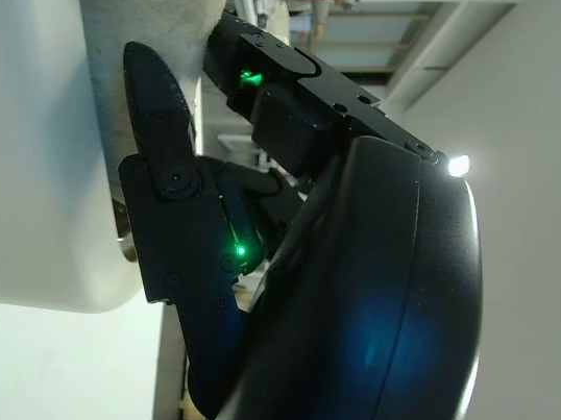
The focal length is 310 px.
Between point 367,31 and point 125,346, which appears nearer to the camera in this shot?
point 125,346

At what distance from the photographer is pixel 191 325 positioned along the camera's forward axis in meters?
0.069

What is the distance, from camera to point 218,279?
7.2cm

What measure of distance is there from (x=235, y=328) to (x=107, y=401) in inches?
18.95

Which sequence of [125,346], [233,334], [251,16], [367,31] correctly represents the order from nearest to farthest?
[233,334], [125,346], [251,16], [367,31]

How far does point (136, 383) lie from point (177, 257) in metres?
0.556

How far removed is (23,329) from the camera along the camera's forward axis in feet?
0.836

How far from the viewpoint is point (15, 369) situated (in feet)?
0.817

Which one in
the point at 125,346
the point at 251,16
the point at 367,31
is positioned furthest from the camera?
the point at 367,31

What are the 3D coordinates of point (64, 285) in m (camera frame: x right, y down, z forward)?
(-0.069, 0.024, 0.094)

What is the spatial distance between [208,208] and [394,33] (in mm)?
4055

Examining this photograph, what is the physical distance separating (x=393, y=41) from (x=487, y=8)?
3.159 feet

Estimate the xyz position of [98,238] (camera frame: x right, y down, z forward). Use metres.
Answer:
(-0.058, 0.009, 0.095)

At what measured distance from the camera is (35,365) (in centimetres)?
27.5

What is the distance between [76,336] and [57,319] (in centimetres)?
4.6

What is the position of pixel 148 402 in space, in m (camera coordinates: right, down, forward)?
(-0.245, 0.359, 0.565)

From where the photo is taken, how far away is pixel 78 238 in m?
0.089

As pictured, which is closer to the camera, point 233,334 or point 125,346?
point 233,334

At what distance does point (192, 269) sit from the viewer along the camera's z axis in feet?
0.237

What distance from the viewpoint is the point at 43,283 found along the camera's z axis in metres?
0.095

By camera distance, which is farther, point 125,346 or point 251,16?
point 251,16

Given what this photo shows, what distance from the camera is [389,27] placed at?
335.4 cm
